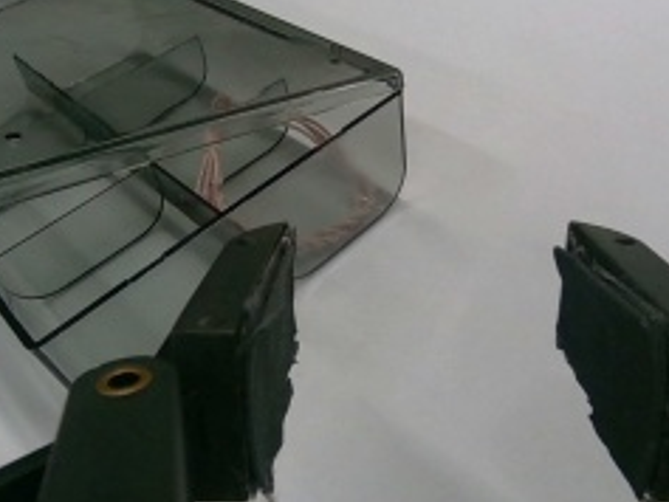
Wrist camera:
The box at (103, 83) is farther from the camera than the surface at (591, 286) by 0.213 metres.
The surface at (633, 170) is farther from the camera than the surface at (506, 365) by 0.042 metres.
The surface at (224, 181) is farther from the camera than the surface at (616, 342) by 0.156 metres.
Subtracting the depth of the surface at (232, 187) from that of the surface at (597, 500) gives -0.091 metres.
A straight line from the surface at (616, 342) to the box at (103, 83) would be 0.279 metres long.
